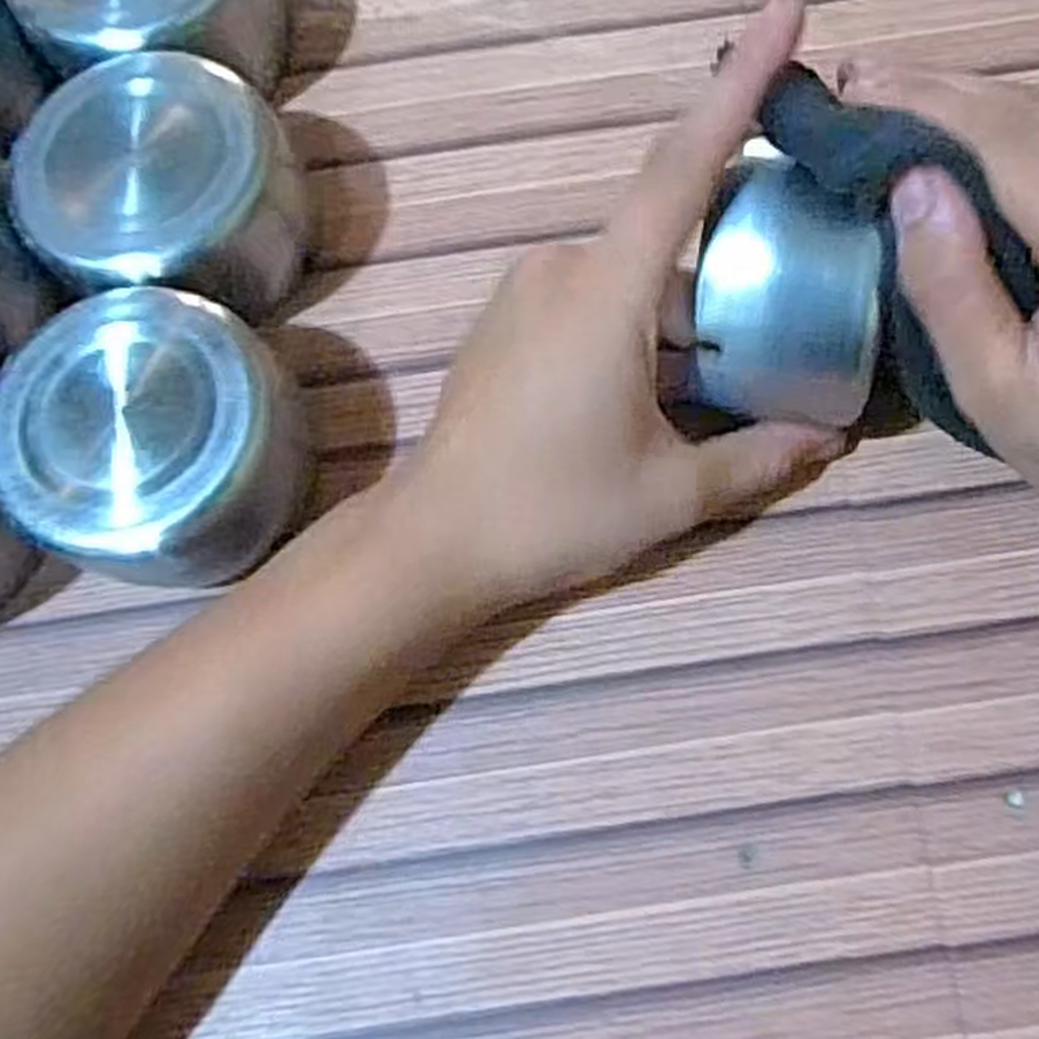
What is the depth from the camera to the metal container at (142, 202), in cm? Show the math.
Edges: (8, 186), (307, 186)
Physical span parallel to the image plane ~ 9.7 cm
Apparent span = 307 - 8 = 299 px
Focal length ~ 1040 px
Distance = focal length * physical span / apparent span = 1040 * 9.7 / 299 = 33.7 cm
